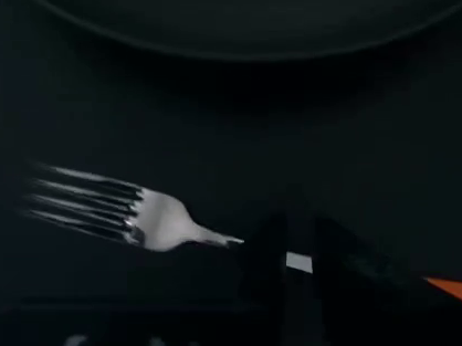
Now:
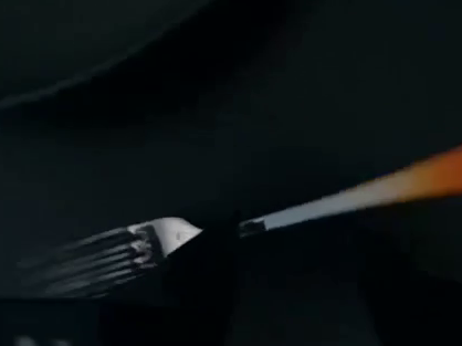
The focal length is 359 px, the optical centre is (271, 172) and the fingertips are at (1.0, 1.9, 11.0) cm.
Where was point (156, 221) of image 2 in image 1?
[160, 194]
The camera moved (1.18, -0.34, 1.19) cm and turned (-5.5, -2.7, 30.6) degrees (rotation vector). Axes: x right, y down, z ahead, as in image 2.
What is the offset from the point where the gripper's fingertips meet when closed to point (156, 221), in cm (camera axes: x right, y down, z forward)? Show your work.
In image 1: (160, 194)
Lens distortion: small
Corrected for the turn = (160, 194) rotated by (5.5, 2.7, -30.6) degrees = (195, 209)
Parallax in x = 195 - 156 = 39 px
Pixels from centre = 195 - 271 = -76 px
Depth = (focal length * move right - pixels from centre * move ahead) / parallax = (359 * 1.18 - (-76) * 1.19) / 39 = (423.62 - (-90.44)) / 39 = 514.06 / 39 = 13.2 cm
Right of the camera = (x - centre x) * depth / focal length = (156 - 271) * 13.2 / 359 = -4.2 cm
Down from the camera = (y - centre y) * depth / focal length = (221 - 172) * 13.2 / 359 = 1.8 cm
Offset = (right, down, depth) - fingertips = (-4.2, 1.8, 13.2) - (1.0, 1.9, 11.0) = (-5.2, -0.1, 2.2) cm
Would the fingertips close on that exact spot? no
